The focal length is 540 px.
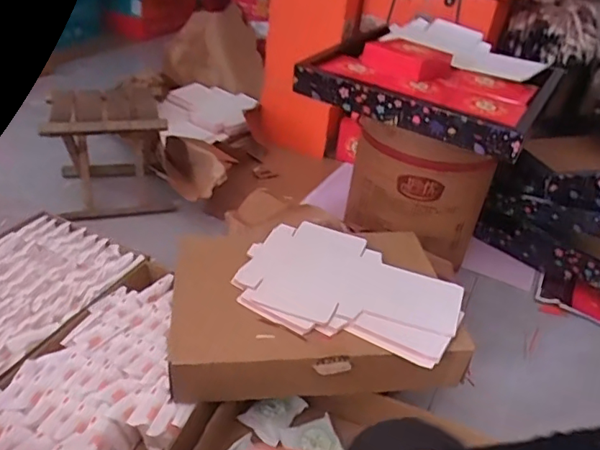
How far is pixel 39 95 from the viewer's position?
6.313 ft

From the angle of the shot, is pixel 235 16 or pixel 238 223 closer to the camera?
pixel 238 223

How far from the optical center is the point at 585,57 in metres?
1.518

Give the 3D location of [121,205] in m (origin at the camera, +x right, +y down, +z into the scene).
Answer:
(-0.481, -0.053, 1.440)

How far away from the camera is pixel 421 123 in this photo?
3.085 feet

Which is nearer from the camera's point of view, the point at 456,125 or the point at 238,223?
the point at 456,125

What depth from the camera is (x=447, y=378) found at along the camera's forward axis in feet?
2.698

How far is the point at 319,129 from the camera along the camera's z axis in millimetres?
1698

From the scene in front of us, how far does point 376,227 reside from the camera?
1.246m

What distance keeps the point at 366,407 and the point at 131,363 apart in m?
0.402

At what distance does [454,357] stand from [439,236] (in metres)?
0.457

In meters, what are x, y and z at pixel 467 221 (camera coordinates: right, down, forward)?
(0.379, -0.007, 1.212)

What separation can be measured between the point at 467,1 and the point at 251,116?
2.357ft

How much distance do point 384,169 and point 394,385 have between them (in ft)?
1.557

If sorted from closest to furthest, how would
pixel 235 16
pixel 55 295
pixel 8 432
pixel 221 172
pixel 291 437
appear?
1. pixel 8 432
2. pixel 291 437
3. pixel 55 295
4. pixel 221 172
5. pixel 235 16

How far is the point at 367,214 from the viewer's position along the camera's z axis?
1.227 metres

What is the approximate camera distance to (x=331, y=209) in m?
1.533

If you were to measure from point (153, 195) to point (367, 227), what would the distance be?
59.7cm

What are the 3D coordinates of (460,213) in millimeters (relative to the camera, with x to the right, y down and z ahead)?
(353, -25, 1182)

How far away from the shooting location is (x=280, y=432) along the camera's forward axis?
877 mm

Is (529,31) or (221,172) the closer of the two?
(221,172)

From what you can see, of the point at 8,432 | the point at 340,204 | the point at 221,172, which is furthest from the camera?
the point at 340,204

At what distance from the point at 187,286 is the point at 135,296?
203mm
